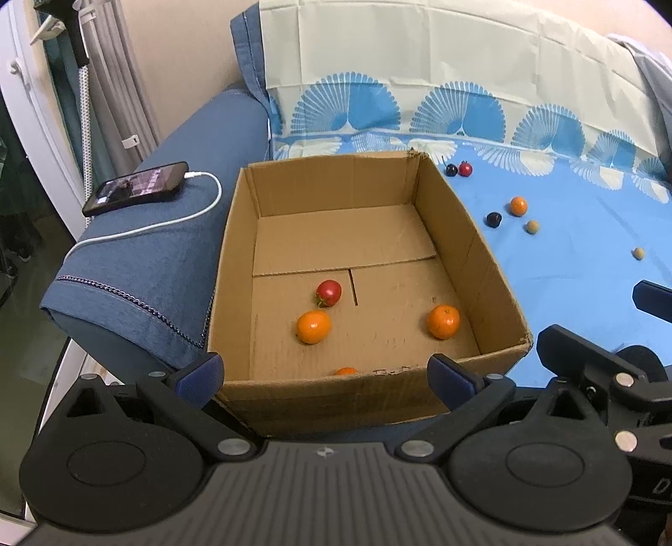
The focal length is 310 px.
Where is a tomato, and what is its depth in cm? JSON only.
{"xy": [327, 294], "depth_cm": 38.3}
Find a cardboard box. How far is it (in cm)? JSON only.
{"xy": [381, 224], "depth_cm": 48.8}
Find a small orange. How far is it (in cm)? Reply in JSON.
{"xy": [444, 317], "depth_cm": 33.2}
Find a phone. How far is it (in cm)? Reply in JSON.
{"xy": [159, 182], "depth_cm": 35.4}
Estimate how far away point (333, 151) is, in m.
0.715
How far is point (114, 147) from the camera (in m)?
0.674
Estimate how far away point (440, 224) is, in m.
0.422
